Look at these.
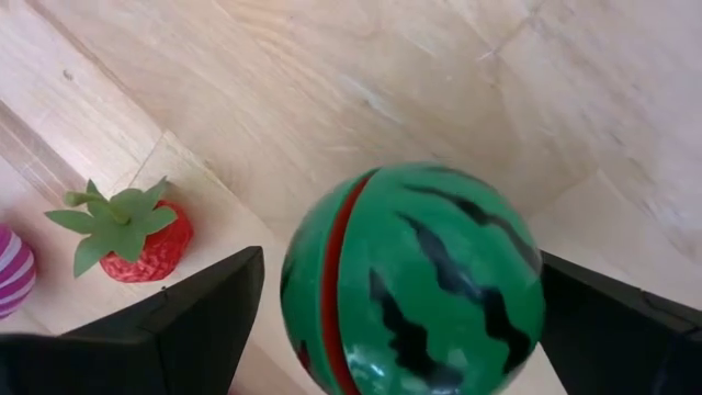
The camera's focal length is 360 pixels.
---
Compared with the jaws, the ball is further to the left in the image.
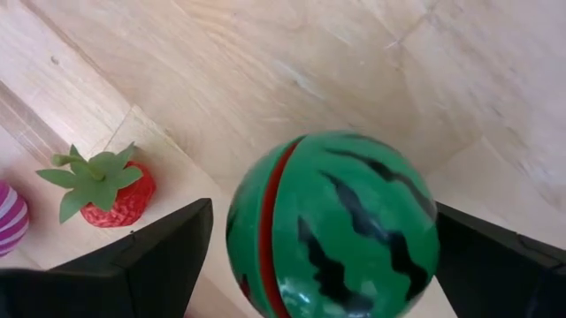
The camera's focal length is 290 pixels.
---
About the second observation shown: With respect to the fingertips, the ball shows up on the left side of the frame.
